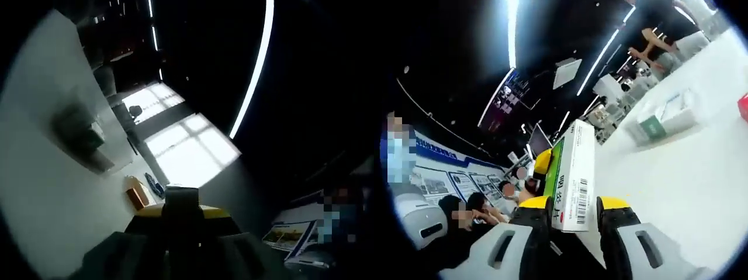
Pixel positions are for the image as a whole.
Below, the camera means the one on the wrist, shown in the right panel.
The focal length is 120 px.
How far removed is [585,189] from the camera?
0.105m

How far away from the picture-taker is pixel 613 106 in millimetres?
3197

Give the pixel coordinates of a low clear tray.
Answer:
(666,119)

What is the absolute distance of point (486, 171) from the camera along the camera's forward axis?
2.671m

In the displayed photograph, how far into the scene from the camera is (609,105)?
3.265 meters

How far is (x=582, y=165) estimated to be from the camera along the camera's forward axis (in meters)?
0.118

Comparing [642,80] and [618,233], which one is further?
[642,80]

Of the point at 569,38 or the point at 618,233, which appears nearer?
the point at 618,233

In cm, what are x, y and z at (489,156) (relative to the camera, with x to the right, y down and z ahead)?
(-286.5, 48.2, 347.3)

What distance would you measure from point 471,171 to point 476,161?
26.71 inches

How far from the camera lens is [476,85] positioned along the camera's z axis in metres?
1.582

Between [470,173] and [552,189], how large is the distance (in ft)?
8.784

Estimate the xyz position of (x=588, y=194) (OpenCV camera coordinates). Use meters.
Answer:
(0.013, 0.047, 0.103)

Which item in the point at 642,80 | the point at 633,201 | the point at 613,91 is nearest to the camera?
the point at 633,201

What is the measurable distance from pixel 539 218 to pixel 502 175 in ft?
15.314

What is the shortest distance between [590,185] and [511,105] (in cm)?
91.1

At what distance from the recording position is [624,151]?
356 mm

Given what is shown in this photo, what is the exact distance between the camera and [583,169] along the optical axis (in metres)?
0.116
